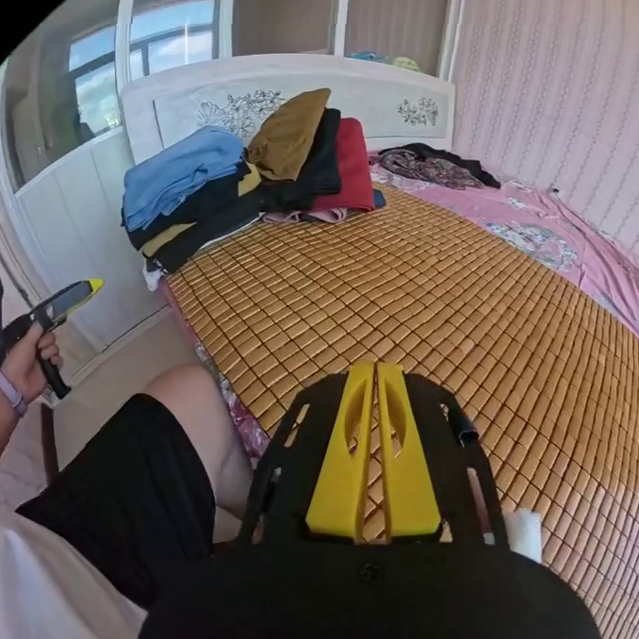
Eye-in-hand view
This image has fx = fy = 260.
Comparing point (446, 492) and point (162, 383), the more distant object is point (162, 383).
A string stretched from point (446, 492) to point (162, 383) would measure 43 cm.
The estimated distance from point (449, 216) to point (208, 314) is 79 cm.
Comparing how far point (208, 314) and point (449, 216) are from the camera, the farther is point (449, 216).
